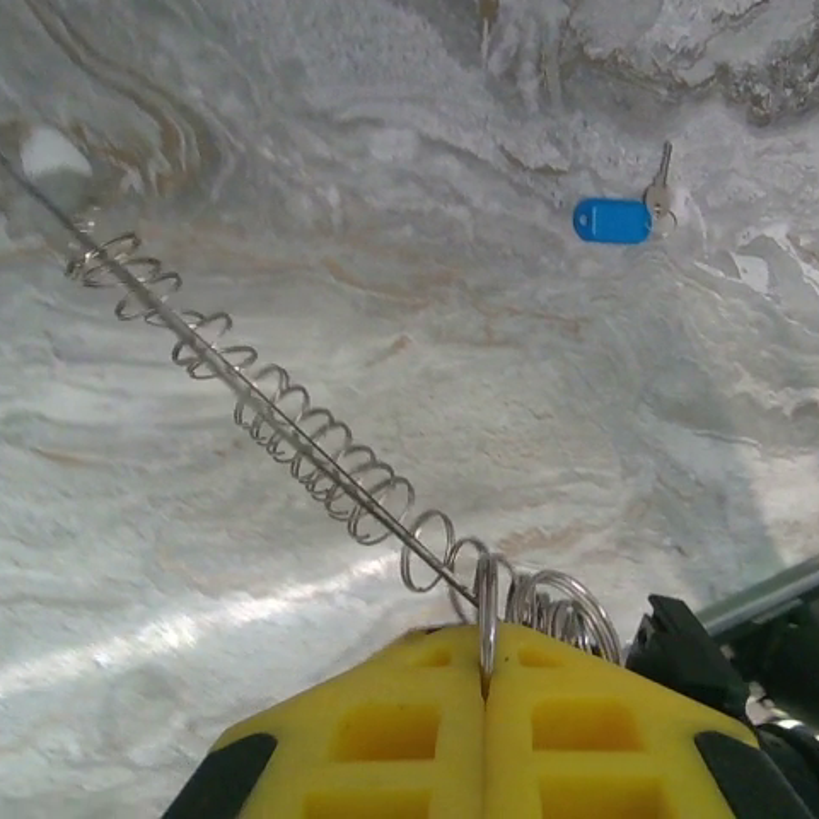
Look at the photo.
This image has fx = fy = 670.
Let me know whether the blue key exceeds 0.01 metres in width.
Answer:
Yes.
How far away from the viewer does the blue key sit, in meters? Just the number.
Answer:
0.347
